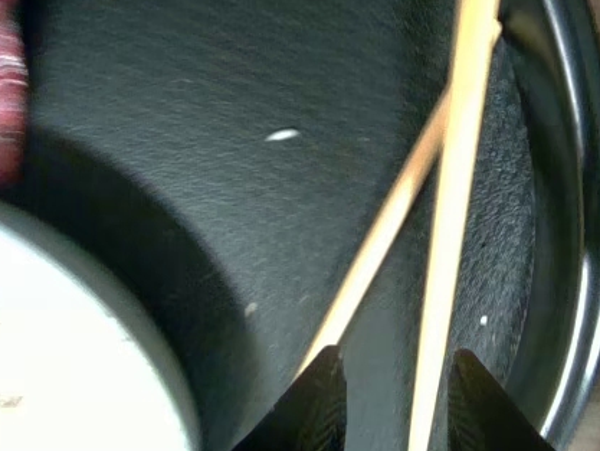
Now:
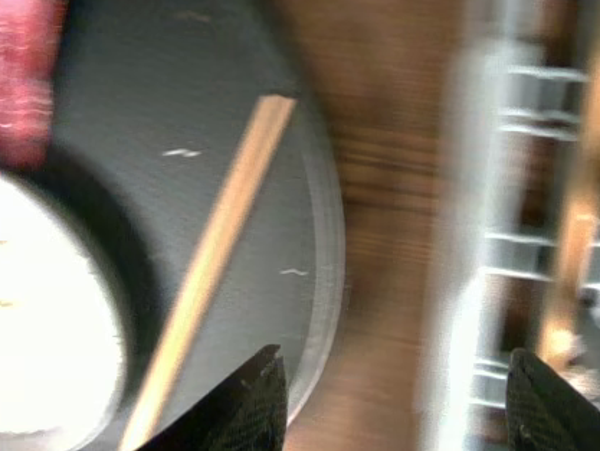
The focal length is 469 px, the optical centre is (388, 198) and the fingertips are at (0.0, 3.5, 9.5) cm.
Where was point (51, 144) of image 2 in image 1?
[33, 139]
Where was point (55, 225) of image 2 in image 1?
[62, 272]
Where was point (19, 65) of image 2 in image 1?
out of view
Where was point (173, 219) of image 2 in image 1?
[275, 255]
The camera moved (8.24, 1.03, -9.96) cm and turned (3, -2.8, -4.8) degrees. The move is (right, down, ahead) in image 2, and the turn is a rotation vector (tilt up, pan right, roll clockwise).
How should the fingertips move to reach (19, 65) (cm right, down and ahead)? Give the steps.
Same point in image 1: out of view, so can't triangulate
Estimated depth: about 22.7 cm
Right of the camera: about -18.1 cm
Down from the camera: about -6.5 cm
From the fingertips = (right, down, depth) - fingertips = (-18.1, -6.5, 22.7) - (0.0, 3.5, 9.5) = (-18.1, -10.0, 13.2) cm
Would the fingertips close on that exact spot? no
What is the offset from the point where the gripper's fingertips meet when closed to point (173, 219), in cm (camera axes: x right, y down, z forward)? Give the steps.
Same point in image 1: (275, 255)
Lens distortion: small
Without the rotation = (275, 255) rotated by (-3, 2.8, 4.8) degrees = (293, 271)
Shift in x = 293 - 173 = 120 px
Pixels from centre = 293 - 388 = -95 px
Depth = (focal length * move right - pixels from centre * move ahead) / shift = (469 * 8.24 - (-95) * (-9.96)) / 120 = (3864.56 - 946.2) / 120 = 2918.36 / 120 = 24.3 cm
Right of the camera = (x - centre x) * depth / focal length = (173 - 388) * 24.3 / 469 = -11.1 cm
Down from the camera = (y - centre y) * depth / focal length = (219 - 198) * 24.3 / 469 = 1.1 cm
From the fingertips = (right, down, depth) - fingertips = (-11.1, 1.1, 24.3) - (0.0, 3.5, 9.5) = (-11.1, -2.4, 14.8) cm
Would the fingertips close on that exact spot? no
